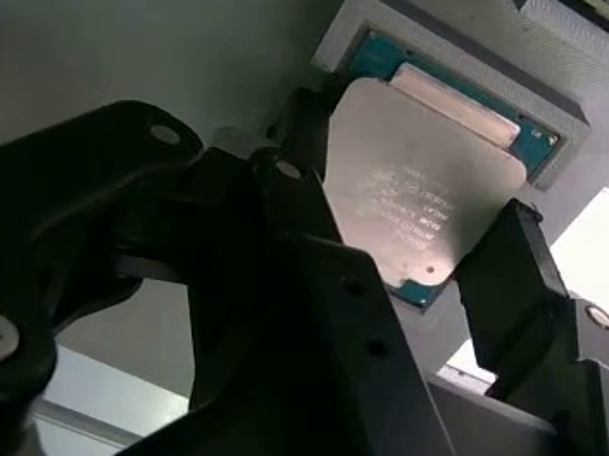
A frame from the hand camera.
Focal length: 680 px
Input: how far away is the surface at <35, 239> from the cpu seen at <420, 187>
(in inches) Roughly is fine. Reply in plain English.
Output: That's roughly 3 inches.
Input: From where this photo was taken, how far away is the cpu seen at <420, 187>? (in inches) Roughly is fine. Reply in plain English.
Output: Somewhere near 6 inches.
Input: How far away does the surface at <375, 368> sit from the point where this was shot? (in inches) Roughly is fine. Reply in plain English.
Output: Maybe 3 inches.
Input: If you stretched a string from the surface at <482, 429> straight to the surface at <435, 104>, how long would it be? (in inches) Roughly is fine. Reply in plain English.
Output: 3 inches
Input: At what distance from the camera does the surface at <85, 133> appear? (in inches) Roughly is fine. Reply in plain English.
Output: Looks like 4 inches.
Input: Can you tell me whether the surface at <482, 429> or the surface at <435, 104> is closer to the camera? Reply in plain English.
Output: I'd say the surface at <482, 429>.
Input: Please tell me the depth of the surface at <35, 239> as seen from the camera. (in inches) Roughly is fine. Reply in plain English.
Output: It's 3 inches away.
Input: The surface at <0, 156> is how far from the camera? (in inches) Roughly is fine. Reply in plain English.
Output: Approximately 3 inches.
